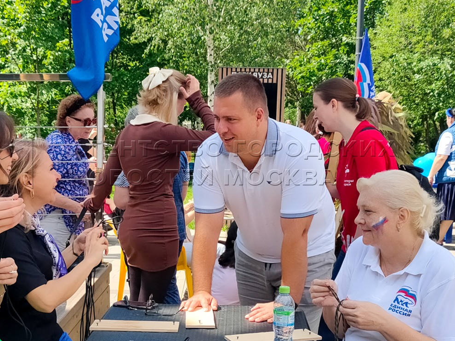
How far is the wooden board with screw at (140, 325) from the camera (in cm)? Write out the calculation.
Edges: (91, 325), (179, 327)
Actual span ≈ 38.0 cm
Span in the image = √((179 - 91)² + (327 - 325)²) = 88 px
Focal length ≈ 540 px
Distance from the camera = focal length · actual span / span in the image = 540 · 38.0 / 88 = 233.2 cm
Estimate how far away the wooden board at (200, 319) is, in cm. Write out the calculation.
Edges: (185, 318), (214, 318)
Actual span ≈ 12.9 cm
Span in the image = 214 - 185 = 29 px
Distance from the camera = focal length · actual span / span in the image = 540 · 12.9 / 29 = 240.2 cm
